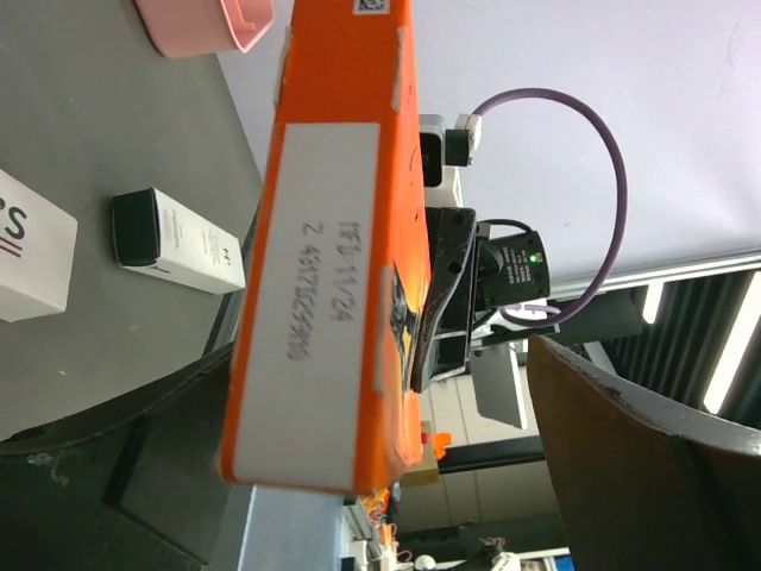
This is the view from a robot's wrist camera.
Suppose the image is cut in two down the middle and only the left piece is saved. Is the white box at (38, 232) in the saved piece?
yes

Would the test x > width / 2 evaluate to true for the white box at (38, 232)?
no

